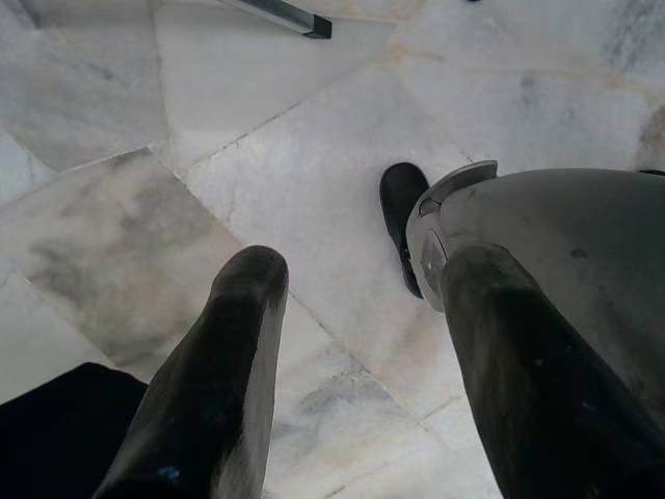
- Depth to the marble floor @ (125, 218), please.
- 623 mm
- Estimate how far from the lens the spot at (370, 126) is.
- 578 mm
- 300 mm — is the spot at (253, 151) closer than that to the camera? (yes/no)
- No
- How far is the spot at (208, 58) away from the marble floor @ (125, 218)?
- 263 mm
